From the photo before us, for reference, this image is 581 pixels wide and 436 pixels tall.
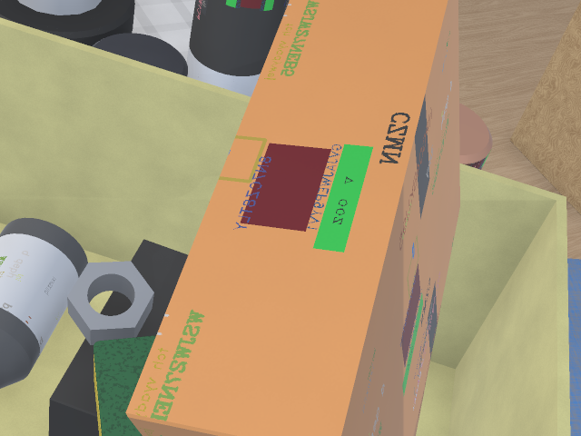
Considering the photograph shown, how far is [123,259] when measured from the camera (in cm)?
59.6

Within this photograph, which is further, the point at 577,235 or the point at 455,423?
the point at 577,235

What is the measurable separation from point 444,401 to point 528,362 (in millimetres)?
147

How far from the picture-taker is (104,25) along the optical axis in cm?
73.8

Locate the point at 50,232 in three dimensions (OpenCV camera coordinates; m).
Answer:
(-0.149, 0.009, 0.527)

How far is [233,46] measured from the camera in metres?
0.697

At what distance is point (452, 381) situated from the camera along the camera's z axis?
0.585 meters

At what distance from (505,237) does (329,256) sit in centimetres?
27.3

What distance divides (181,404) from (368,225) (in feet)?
0.255

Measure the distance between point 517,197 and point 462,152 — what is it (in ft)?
0.375

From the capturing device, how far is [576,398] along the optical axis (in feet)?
1.976

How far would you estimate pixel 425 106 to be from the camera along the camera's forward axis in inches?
11.61

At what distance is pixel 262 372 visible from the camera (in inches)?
9.37

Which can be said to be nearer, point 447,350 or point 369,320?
point 369,320

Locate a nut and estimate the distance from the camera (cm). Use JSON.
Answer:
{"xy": [119, 282], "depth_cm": 45.7}

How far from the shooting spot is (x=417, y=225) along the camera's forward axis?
310 mm

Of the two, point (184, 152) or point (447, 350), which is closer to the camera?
point (184, 152)

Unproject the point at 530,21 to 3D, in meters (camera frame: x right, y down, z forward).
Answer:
(0.699, -0.572, 2.475)
